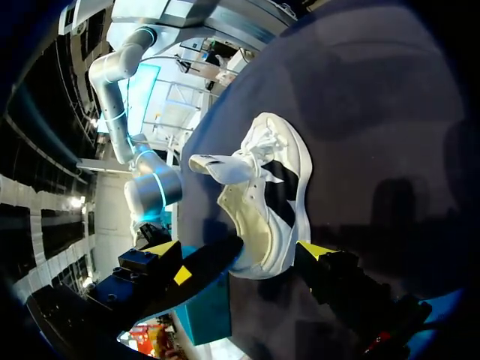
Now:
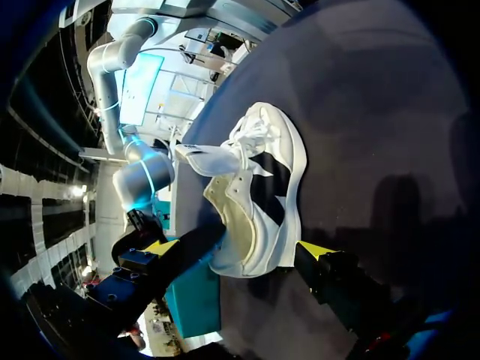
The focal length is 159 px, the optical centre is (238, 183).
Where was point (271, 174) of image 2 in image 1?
[282, 180]
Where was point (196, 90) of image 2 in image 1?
[192, 99]
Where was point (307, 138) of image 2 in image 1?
[311, 145]
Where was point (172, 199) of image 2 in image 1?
[174, 209]
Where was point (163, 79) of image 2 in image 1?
[160, 89]
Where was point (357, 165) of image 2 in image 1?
[358, 168]
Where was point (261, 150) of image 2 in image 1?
[270, 158]
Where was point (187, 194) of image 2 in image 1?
[194, 204]
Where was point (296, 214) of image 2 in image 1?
[305, 216]
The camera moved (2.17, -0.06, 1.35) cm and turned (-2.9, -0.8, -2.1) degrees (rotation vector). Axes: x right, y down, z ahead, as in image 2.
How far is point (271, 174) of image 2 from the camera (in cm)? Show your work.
Same point in image 1: (282, 180)
Lens distortion: small
Corrected for the turn = (282, 180) rotated by (2.9, 0.8, 2.1) degrees = (285, 174)
Disparity in x = 285 - 271 = 14 px
Pixels from centre = 285 - 238 = 47 px
Depth = (focal length * move right - pixels from centre * move ahead) / disparity = (159 * 2.17 - 47 * 1.35) / 14 = (345.03 - 63.45) / 14 = 281.58 / 14 = 20.1 cm
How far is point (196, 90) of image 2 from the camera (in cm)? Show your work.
Same point in image 1: (192, 99)
Lens distortion: too large to triangulate
Estimated depth ~ 300.9 cm
